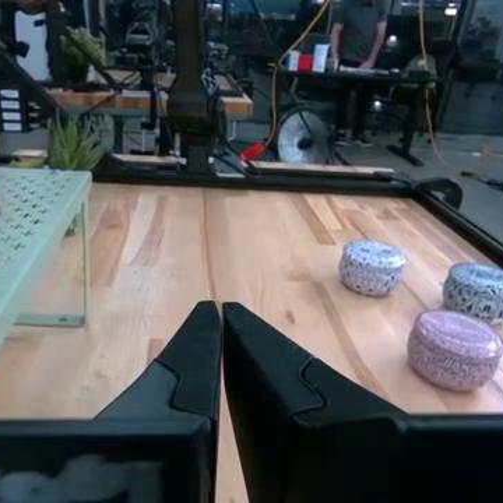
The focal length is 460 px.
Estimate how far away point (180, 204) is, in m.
0.674
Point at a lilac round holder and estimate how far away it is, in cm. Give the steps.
Position in the image: (456, 347)
Edge pixels: (440, 386), (466, 315)
Span in pixels = sqrt((466 - 440)**2 + (386 - 315)**2) = 76 px
Actual span ~ 6.0 cm
Distance from the camera = focal length * actual span / span in pixels = 460 * 6.0 / 76 = 36.3 cm
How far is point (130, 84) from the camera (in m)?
1.768
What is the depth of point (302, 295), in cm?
46.0
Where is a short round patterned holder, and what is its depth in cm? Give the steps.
Position in the image: (372, 263)
Edge pixels: (342, 260), (401, 276)
Span in pixels = sqrt((401 - 342)**2 + (276 - 260)**2) = 61 px
Actual span ~ 5.8 cm
Distance from the camera = focal length * actual span / span in pixels = 460 * 5.8 / 61 = 43.7 cm
